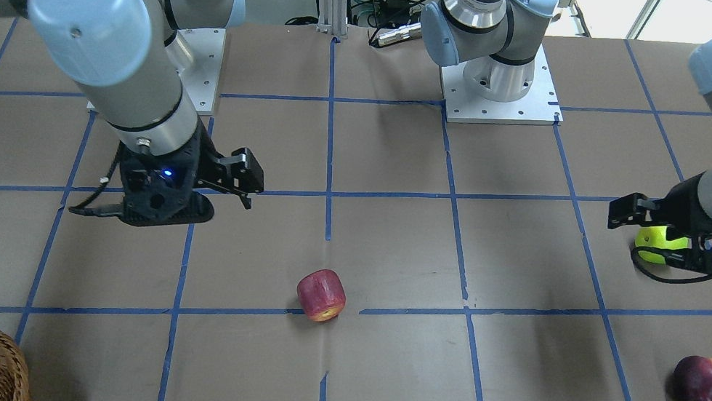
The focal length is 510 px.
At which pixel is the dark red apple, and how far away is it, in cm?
(702, 384), 75.8 cm
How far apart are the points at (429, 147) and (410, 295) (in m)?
0.335
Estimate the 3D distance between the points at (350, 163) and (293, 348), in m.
0.387
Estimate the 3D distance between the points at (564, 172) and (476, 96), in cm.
24.7
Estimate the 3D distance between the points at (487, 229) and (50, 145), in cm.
86.6
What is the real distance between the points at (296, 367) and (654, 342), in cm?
60.2
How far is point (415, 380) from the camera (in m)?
0.801
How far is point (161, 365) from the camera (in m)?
0.796
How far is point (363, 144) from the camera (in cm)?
103.7
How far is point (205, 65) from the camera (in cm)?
110.4
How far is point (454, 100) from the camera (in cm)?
109.0
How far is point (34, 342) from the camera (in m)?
0.803
